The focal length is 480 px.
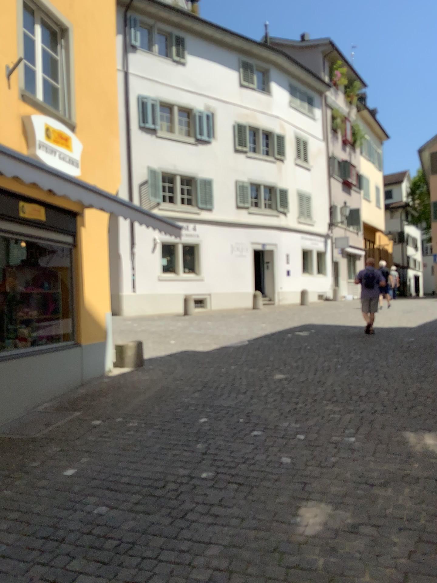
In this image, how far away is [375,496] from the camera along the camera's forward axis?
3.21 meters

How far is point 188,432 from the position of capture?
4.67 meters

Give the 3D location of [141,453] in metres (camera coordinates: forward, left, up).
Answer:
(4.22, 0.69, -1.44)

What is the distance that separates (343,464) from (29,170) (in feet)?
10.6

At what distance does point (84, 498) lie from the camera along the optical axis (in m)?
3.40

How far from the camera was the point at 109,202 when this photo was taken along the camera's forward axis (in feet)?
14.7

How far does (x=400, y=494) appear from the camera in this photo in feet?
10.6

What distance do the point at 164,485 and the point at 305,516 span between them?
43.3 inches

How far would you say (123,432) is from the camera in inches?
189

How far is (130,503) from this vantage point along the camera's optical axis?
330cm

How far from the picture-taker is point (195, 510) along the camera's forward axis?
315cm

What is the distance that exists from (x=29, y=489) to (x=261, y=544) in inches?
74.2

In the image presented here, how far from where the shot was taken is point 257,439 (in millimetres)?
4387

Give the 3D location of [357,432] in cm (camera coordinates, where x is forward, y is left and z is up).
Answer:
(446, -129, -133)

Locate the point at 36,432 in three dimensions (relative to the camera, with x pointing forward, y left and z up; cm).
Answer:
(500, 191, -149)
